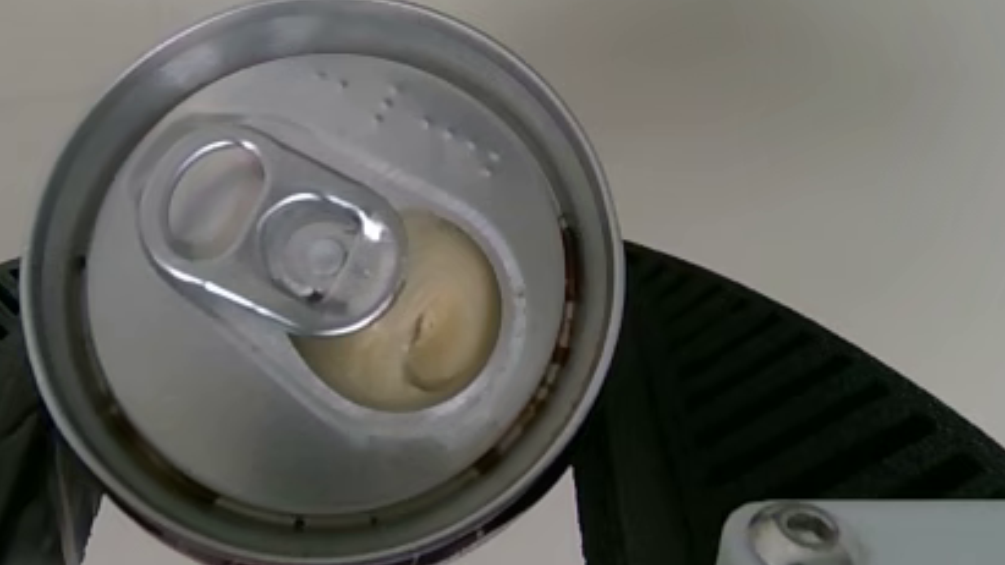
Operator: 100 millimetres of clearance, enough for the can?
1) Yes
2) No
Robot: 1
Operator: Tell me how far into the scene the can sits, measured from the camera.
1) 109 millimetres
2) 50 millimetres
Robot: 1
